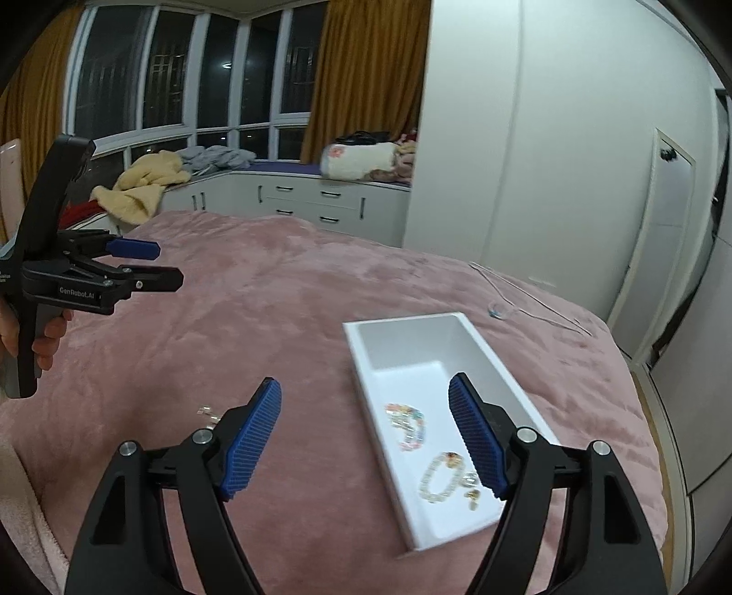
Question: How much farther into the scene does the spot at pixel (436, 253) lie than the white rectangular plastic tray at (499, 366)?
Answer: around 0.97 meters

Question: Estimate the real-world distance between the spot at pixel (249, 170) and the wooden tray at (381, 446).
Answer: not in the image

